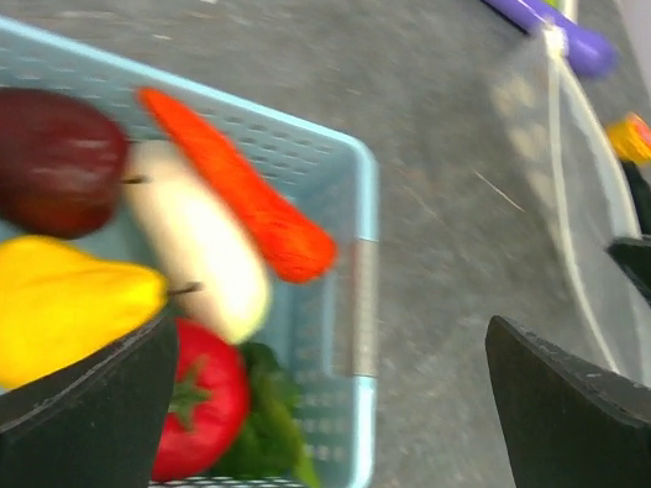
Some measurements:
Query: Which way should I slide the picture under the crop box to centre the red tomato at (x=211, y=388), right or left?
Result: Right
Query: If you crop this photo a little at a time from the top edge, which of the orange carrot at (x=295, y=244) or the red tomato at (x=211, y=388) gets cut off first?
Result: The orange carrot
